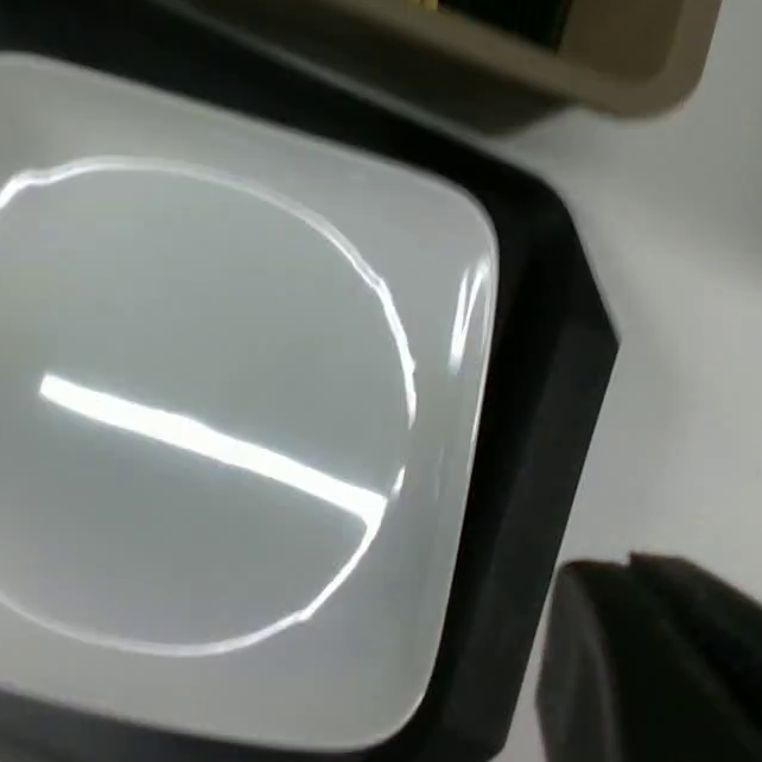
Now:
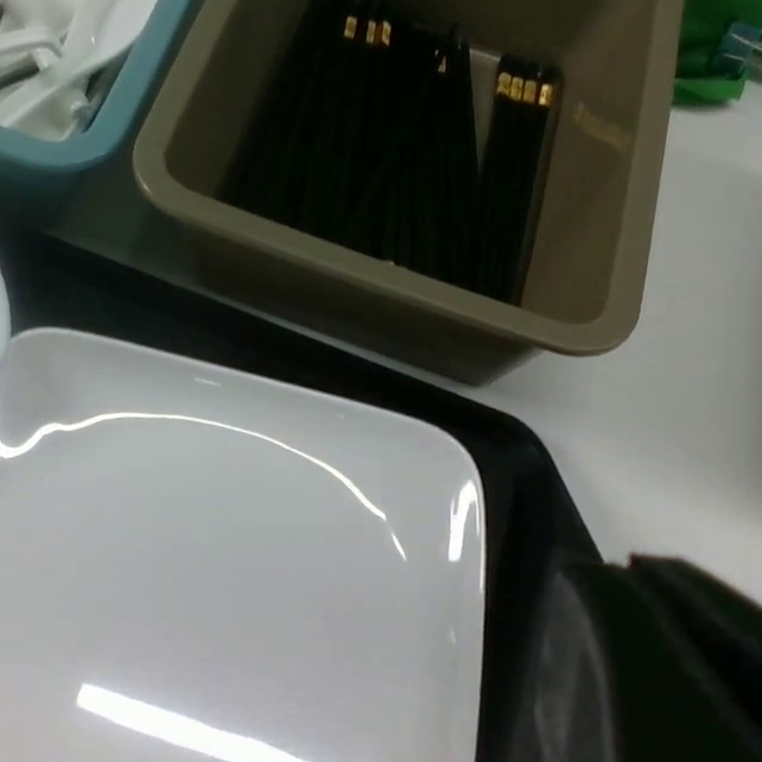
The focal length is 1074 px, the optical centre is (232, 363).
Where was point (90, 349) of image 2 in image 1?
[63, 83]
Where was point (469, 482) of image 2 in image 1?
[485, 257]
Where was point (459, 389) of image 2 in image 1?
[480, 141]
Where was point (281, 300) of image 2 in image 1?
[286, 31]
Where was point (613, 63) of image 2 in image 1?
out of view
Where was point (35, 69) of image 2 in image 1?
out of view
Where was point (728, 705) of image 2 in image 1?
on the gripper
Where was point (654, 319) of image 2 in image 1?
[704, 65]
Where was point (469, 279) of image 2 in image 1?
[504, 10]
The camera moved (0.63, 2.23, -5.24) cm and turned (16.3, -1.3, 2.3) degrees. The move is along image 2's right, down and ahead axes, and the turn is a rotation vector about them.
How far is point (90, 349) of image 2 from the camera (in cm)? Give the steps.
Same point in image 1: (63, 83)
Lens distortion: small
Without the rotation = (63, 83) rotated by (-16.3, 1.3, -2.3) degrees = (88, 401)
Shift in y = 401 - 349 = 52 px
Pixels from centre = 401 - 363 = 38 px
Depth = (focal length * move down - pixels from centre * move ahead) / shift = (1074 * 2.23 - 38 * (-5.24)) / 52 = (2395.02 - (-199.12)) / 52 = 2594.14 / 52 = 49.9 cm
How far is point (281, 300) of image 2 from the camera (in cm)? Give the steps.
Same point in image 1: (286, 31)
Lens distortion: small
Without the rotation = (286, 31) rotated by (-16.3, 1.3, -2.3) degrees = (301, 344)
Shift in y = 344 - 300 = 44 px
Pixels from centre = 344 - 363 = -19 px
Depth = (focal length * move down - pixels from centre * move ahead) / shift = (1074 * 2.23 - (-19) * (-5.24)) / 44 = (2395.02 - 99.56) / 44 = 2295.46 / 44 = 52.2 cm
